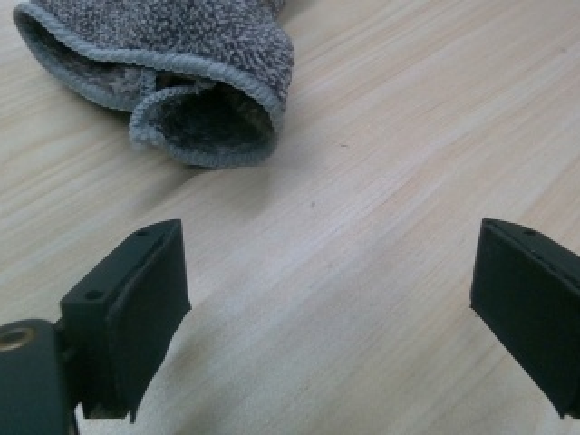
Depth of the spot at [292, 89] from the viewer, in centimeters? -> The spot at [292, 89] sits about 17.6 cm away.
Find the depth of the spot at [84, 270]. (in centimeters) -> It's 12.5 cm away.
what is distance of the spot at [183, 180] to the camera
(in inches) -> The camera is 5.7 in from the spot at [183, 180].
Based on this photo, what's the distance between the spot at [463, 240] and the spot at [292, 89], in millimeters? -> About 96 mm apart.
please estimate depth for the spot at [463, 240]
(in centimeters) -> The depth is 14.6 cm.
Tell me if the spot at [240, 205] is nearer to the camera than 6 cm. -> No.
